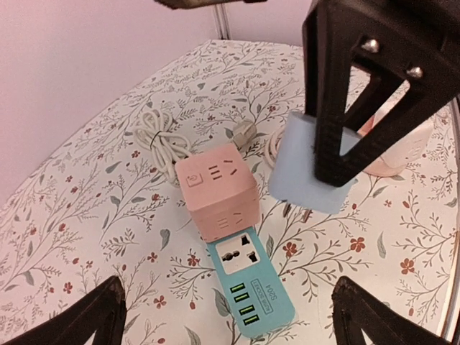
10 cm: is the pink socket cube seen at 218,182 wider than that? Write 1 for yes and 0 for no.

0

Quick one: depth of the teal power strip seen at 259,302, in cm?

It's about 18.2 cm away.

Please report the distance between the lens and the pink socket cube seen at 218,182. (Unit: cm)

It's about 19.9 cm away.

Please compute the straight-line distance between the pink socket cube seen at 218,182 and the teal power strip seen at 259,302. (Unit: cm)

They're about 10.6 cm apart.

